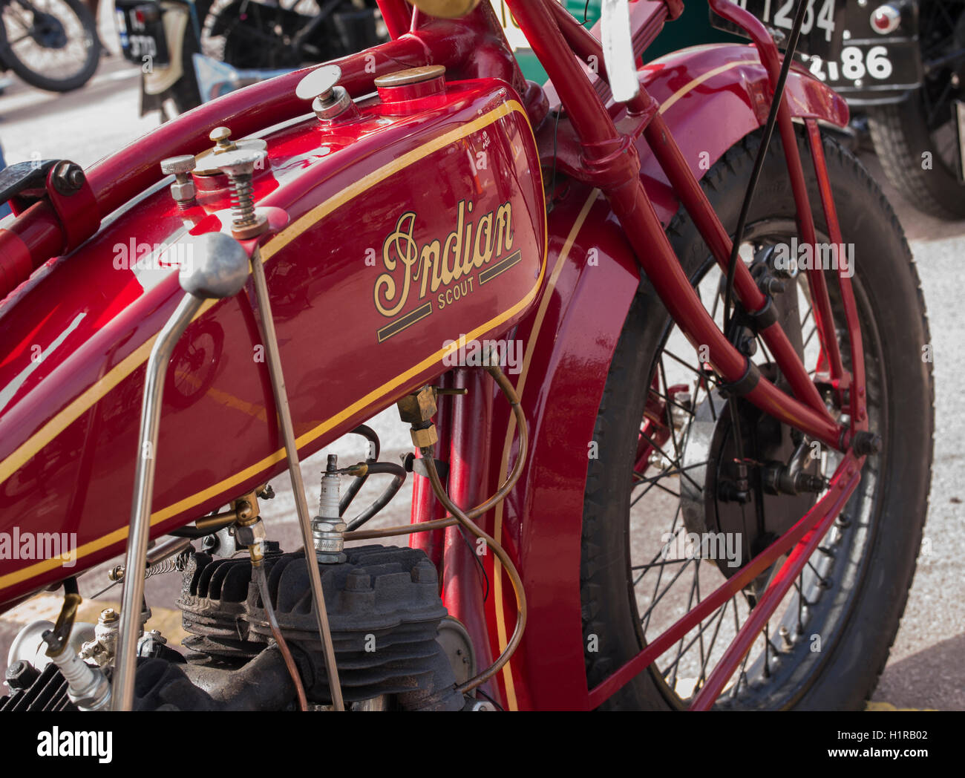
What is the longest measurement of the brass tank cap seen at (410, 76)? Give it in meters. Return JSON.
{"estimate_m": 0.059}

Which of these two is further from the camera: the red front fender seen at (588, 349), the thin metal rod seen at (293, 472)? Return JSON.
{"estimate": "red front fender"}

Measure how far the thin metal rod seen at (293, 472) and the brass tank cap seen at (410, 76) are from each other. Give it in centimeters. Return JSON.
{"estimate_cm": 36.4}

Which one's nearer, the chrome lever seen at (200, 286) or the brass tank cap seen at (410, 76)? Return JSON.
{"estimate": "chrome lever"}

